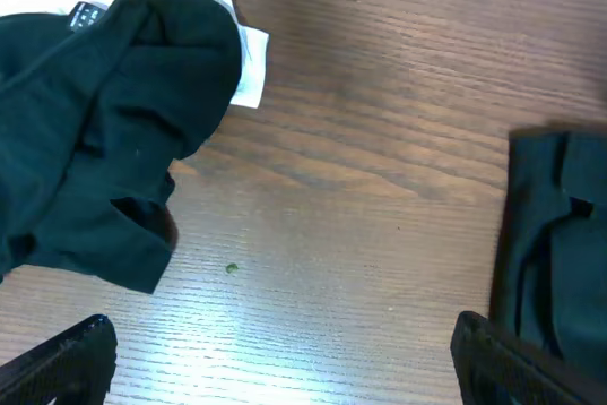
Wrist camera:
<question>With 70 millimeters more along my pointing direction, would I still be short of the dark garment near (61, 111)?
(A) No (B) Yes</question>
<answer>(B)</answer>
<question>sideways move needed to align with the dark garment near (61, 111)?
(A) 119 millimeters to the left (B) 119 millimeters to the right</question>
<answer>(A)</answer>
